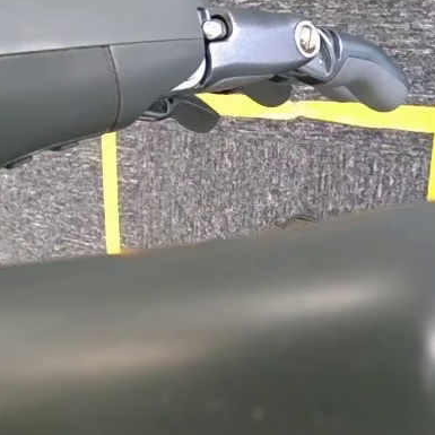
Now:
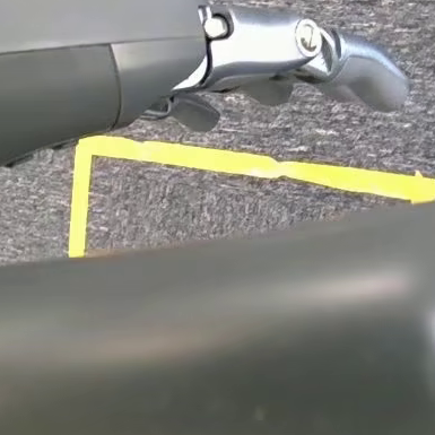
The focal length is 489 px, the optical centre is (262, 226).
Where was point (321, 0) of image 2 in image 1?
out of view
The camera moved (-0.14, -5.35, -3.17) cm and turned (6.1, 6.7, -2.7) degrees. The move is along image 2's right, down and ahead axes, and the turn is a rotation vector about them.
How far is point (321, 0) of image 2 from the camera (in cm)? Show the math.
Match in image 1: out of view, so can't triangulate
Depth ≈ 64.0 cm
